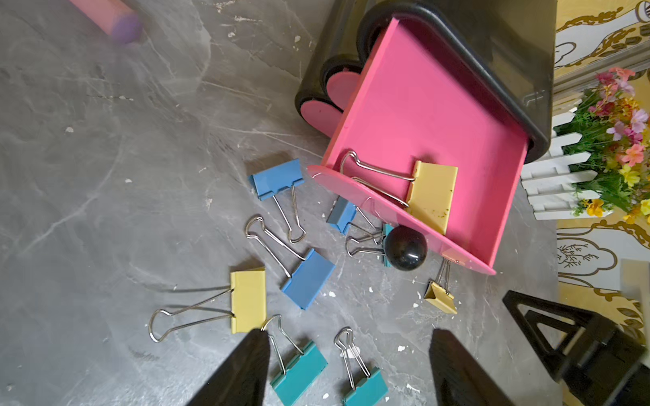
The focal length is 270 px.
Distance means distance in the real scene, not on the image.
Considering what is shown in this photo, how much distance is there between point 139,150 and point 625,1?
82.9 centimetres

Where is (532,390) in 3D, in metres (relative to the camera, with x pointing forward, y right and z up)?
(0.480, 0.384, -0.324)

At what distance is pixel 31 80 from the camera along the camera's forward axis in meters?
0.209

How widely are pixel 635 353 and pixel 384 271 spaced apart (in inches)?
8.90

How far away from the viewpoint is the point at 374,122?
201 mm

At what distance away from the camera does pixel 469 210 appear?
238 millimetres

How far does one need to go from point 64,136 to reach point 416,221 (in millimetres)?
264

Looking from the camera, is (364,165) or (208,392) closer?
(208,392)

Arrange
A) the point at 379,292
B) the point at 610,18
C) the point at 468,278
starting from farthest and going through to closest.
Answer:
the point at 610,18 > the point at 468,278 > the point at 379,292

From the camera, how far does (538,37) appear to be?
0.718 ft

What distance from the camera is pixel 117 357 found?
0.720 feet

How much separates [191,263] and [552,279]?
696 mm

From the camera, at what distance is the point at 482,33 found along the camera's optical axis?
177 millimetres

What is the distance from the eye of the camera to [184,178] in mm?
249

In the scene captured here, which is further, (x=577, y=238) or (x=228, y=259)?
(x=577, y=238)

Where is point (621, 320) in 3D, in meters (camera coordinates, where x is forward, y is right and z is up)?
(0.517, 0.615, -0.228)

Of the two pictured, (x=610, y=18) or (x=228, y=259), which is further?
(x=610, y=18)

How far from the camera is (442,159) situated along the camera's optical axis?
227 millimetres

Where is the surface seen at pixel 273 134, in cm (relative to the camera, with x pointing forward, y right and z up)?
(29.1, -5.4, 7.0)

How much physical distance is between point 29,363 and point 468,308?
48.0 centimetres

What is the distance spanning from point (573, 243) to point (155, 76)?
85.3 centimetres

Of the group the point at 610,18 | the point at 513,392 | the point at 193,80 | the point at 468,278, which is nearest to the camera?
the point at 193,80

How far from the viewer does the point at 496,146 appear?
0.245m
